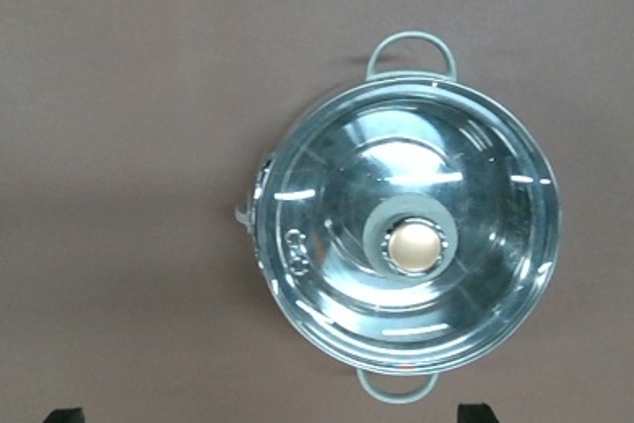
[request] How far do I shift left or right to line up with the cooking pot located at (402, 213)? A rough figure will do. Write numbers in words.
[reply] Right eight centimetres
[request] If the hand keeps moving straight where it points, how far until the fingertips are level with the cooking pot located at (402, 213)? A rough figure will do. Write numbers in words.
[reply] Thirty centimetres
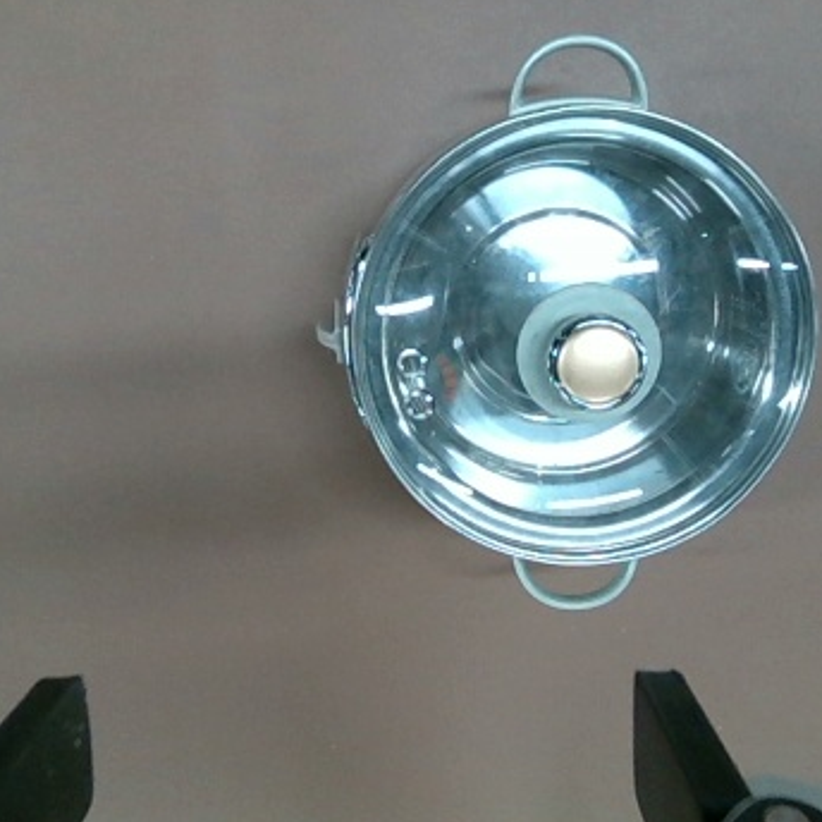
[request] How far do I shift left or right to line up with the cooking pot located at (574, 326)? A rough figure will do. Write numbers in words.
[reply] Right eight centimetres
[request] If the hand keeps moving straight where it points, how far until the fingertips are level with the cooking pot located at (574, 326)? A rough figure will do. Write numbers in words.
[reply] Twenty-eight centimetres
